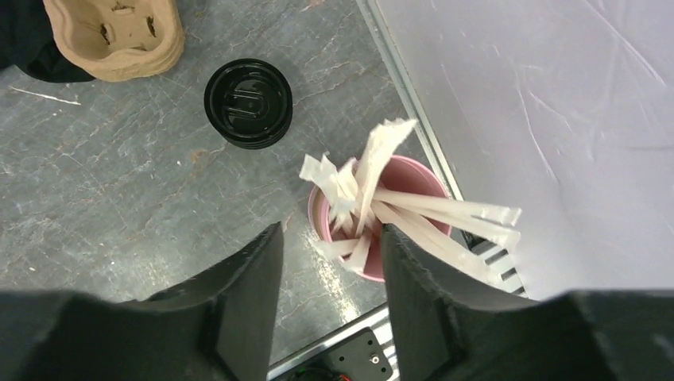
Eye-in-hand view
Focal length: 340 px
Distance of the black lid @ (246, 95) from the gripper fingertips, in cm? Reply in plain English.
The distance from the fingertips to the black lid @ (246, 95) is 26.7cm.
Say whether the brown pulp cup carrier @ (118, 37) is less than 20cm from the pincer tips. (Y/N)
N
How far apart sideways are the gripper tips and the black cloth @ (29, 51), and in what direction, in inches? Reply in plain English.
The lateral shift required before the jaws line up with the black cloth @ (29, 51) is 11.8in left.
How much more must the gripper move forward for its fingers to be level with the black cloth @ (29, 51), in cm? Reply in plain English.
The gripper's remaining advance to be level with the black cloth @ (29, 51) is 23.8cm.
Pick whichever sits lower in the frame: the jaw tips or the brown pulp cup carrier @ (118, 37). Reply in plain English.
In the frame, the jaw tips appear lower than the brown pulp cup carrier @ (118, 37).
